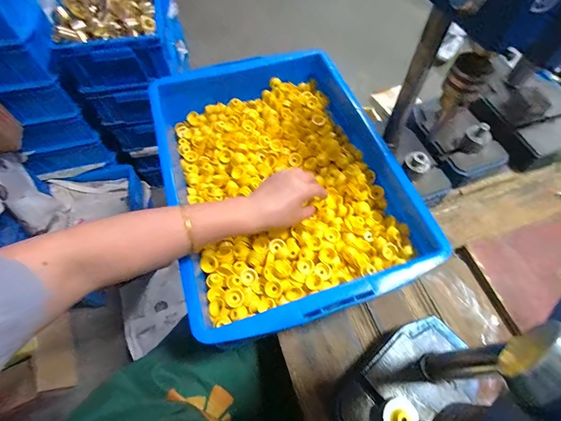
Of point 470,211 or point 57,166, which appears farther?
point 57,166

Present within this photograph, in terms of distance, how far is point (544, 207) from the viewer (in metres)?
0.55

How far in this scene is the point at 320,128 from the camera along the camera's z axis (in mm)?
587

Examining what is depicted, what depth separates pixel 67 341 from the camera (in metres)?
0.90

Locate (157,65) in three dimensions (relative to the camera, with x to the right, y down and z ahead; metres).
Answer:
(-0.334, -0.396, 0.849)

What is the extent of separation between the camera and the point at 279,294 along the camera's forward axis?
0.42 m

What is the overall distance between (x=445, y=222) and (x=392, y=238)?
15.4 centimetres

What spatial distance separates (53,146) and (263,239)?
84.1 cm

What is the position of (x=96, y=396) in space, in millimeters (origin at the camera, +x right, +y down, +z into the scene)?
(-238, 242, 394)

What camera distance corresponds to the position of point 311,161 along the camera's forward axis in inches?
21.59

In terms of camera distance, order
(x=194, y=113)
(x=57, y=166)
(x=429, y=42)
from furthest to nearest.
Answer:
(x=57, y=166), (x=194, y=113), (x=429, y=42)

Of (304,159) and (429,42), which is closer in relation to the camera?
(429,42)

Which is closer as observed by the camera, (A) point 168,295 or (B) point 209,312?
(B) point 209,312

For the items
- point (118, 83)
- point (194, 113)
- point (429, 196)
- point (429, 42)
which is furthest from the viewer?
point (118, 83)

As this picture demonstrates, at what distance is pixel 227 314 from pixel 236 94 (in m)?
0.45

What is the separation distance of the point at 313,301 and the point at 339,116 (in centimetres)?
37.8

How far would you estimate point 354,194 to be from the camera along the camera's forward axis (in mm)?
502

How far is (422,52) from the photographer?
424 mm

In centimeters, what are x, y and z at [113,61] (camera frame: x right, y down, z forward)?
(-42.4, -38.0, 79.6)

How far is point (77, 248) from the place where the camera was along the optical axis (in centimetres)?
29.0

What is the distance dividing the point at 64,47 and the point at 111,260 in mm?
666

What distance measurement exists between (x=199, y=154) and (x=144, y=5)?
56.5 centimetres

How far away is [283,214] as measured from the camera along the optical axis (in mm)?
400
